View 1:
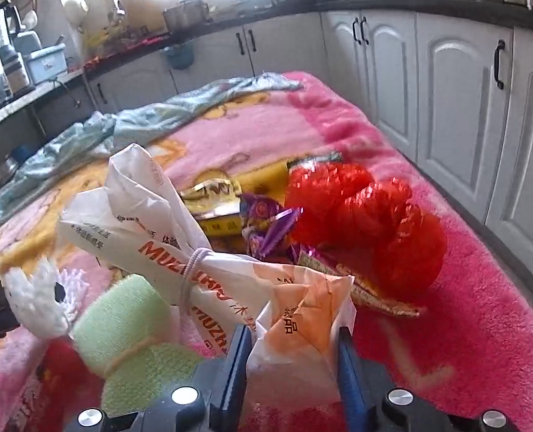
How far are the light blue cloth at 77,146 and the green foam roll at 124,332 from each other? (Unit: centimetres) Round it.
It comes to 52 centimeters.

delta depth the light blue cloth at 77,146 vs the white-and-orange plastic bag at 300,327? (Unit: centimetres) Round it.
43 centimeters more distance.

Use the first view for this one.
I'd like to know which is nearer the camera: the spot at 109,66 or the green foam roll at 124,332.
The green foam roll at 124,332 is the nearer one.

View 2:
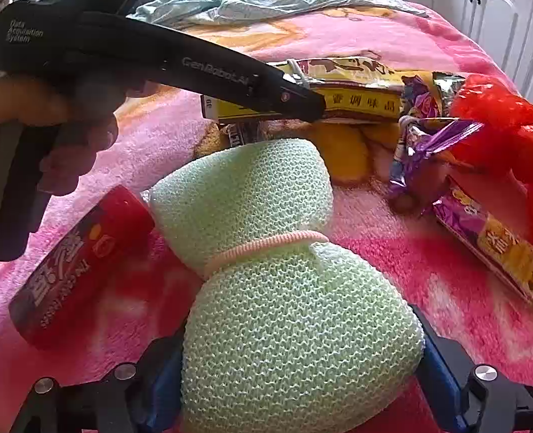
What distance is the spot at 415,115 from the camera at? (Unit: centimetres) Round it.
Roughly 16 centimeters from the viewpoint.

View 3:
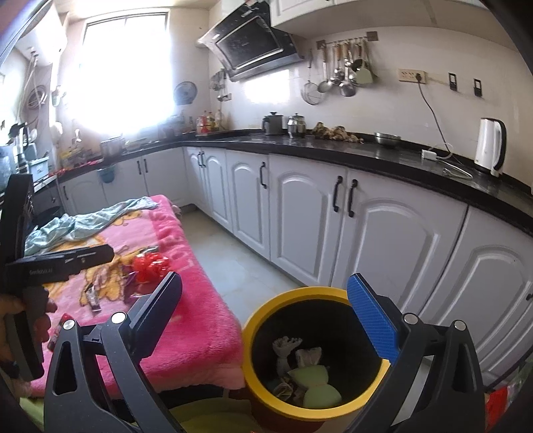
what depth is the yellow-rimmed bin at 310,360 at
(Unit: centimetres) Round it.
I'd estimate 40 centimeters.

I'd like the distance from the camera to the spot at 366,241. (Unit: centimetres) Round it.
Looks like 62 centimeters.

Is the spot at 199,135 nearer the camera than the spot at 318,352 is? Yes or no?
No.

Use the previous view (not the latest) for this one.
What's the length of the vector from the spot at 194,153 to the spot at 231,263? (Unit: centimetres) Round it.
Straight line: 12 centimeters.

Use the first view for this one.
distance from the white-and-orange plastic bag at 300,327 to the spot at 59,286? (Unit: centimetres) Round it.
I'd say 21 centimeters.

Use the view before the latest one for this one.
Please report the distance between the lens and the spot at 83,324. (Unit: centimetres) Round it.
Maybe 13 centimeters.

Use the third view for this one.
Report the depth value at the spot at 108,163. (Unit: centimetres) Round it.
Approximately 135 centimeters.

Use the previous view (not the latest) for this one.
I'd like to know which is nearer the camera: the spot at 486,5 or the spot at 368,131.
It's the spot at 368,131.

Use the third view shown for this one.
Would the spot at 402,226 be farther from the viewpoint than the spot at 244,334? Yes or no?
Yes.

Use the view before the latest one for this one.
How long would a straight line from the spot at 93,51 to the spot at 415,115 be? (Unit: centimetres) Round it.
I get 16 centimeters.

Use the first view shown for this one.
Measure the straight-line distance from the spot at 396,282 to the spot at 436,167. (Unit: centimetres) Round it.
Roughly 101 centimeters.

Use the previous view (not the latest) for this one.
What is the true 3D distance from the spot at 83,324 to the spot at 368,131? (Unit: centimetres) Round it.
Estimated: 20 centimeters.

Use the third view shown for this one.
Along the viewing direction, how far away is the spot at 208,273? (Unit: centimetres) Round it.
Looks like 122 centimeters.

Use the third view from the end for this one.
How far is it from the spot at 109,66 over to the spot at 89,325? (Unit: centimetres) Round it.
About 167 centimeters.

